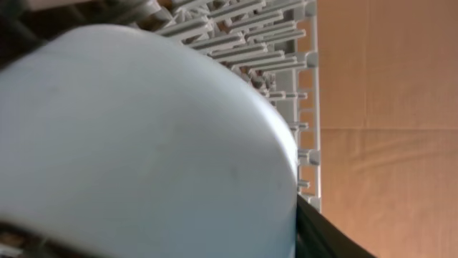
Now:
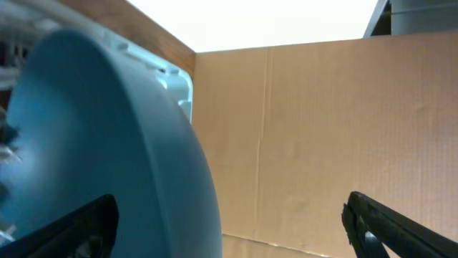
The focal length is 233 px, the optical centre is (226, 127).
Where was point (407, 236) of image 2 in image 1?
on the gripper
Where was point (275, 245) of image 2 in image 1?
[388, 128]
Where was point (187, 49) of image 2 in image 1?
out of view
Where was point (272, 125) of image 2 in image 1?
[377, 24]
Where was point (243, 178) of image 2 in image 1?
[351, 78]
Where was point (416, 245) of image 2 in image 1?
on the gripper
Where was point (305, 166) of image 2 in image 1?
[416, 53]
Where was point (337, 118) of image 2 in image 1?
out of view
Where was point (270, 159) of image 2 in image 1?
[377, 55]
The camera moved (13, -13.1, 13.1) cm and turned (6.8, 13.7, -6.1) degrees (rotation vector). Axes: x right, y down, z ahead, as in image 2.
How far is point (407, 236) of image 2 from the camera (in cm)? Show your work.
Same point in image 1: it moves with the camera, so can't triangulate
Depth by eye ≈ 6.4 cm
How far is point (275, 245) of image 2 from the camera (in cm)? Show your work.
Same point in image 1: (388, 128)
Lens distortion: small
With the camera's turn undone = (388, 128) rotated by (-6.8, -13.7, 6.1) degrees = (315, 167)
Shift in y = 167 - 245 = -78 px
Pixels from centre = 167 - 127 = 40 px
Depth = (focal length · move down - pixels from centre · move ahead) / shift = (233 · (-13.1) - 40 · 13.1) / (-78) = (-3052.3 - 524) / (-78) = -3576.3 / (-78) = 45.9 cm
